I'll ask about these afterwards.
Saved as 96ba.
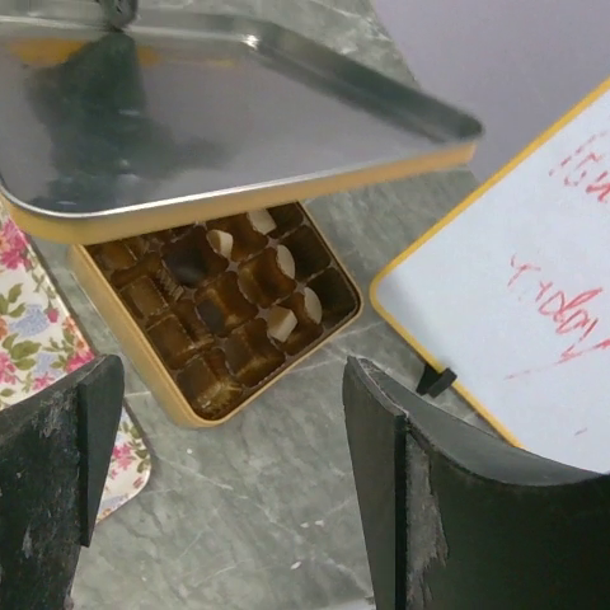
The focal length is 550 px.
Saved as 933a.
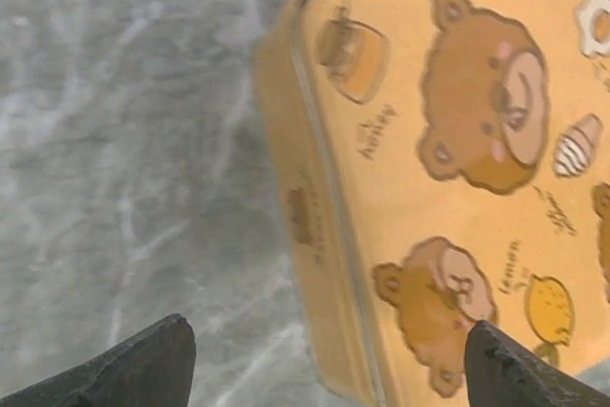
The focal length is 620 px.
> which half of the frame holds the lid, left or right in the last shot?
Right.
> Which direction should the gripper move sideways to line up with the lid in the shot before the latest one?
Left.
